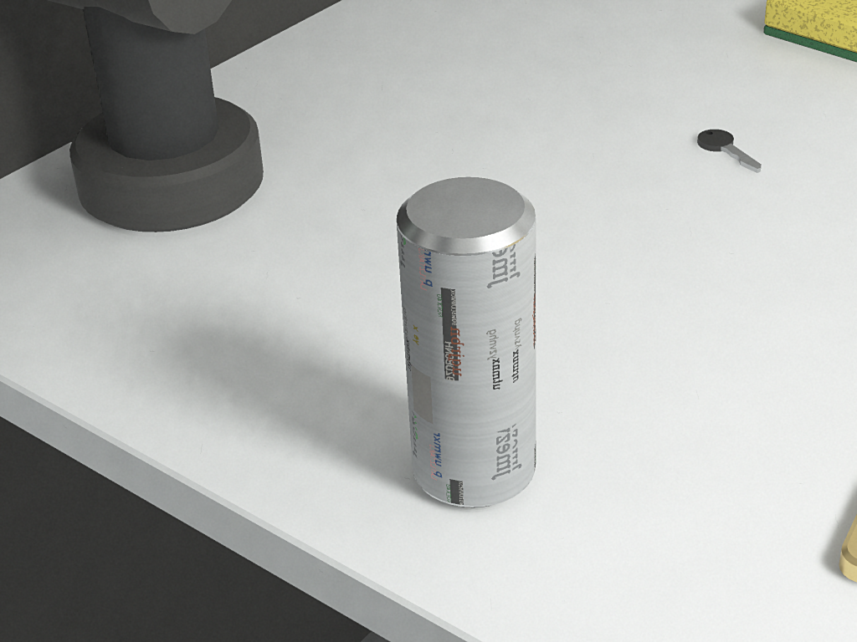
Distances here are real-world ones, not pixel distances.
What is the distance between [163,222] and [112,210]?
0.029 m

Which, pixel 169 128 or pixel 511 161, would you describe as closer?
pixel 169 128

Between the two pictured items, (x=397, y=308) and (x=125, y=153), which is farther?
(x=125, y=153)

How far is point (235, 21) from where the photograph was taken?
0.972 m

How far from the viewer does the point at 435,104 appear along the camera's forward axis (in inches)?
35.94

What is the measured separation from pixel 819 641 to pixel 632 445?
0.128m

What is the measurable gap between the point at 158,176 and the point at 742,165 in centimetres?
32.8

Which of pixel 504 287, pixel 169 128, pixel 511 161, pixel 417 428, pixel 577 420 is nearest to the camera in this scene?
pixel 504 287

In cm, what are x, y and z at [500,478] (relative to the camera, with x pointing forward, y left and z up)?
(60.2, -3.0, -6.5)

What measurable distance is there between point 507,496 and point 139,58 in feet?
1.047

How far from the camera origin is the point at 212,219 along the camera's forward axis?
2.640 ft

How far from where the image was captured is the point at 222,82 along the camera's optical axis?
95.2 centimetres

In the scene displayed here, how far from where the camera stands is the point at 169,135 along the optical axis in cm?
79.1

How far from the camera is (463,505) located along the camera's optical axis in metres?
0.608

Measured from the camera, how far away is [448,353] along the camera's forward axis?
0.563 metres

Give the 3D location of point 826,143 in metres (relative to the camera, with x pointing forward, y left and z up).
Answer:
(0.852, -0.232, 0.104)

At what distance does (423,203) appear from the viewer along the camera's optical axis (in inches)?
21.93

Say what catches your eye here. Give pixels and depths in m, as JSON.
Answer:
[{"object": "can", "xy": [469, 338], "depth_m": 0.557}]
